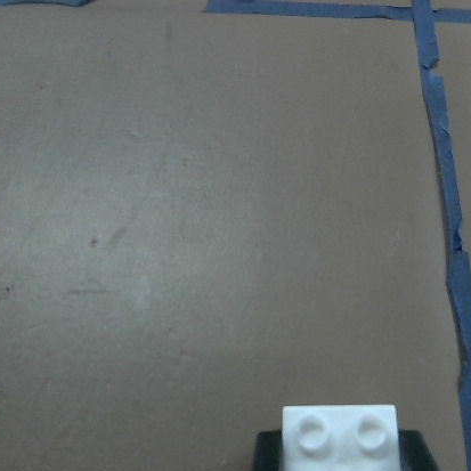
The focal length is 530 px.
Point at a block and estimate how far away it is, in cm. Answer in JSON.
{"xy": [339, 467], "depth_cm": 13.6}
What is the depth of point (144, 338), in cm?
18.0
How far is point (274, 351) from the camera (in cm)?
17.9
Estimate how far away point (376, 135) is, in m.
0.224
